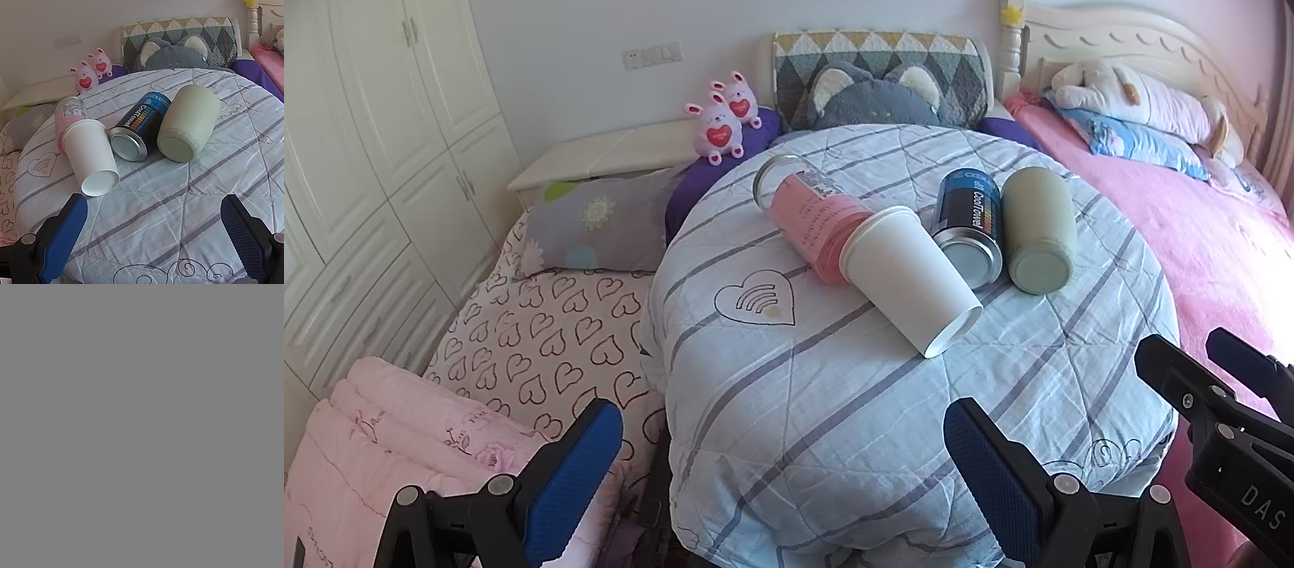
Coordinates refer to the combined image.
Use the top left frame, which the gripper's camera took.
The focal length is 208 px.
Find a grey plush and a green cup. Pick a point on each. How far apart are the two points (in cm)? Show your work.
Grey plush: at (174, 56), depth ≈ 98.4 cm
Green cup: at (187, 125), depth ≈ 26.6 cm
Difference across the image ≈ 42.2 cm
Depth difference = 98.4 - 26.6 = 71.8 cm
Straight-line distance = √(difference across the image² + depth difference²) = √(42.2² + 71.8²) = 83.3 cm
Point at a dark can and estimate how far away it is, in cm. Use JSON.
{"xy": [138, 128], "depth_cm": 28.1}
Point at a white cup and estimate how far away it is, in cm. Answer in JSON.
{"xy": [93, 155], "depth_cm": 25.4}
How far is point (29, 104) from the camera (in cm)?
131.2
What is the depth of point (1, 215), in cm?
77.2
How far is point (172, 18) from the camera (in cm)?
110.6
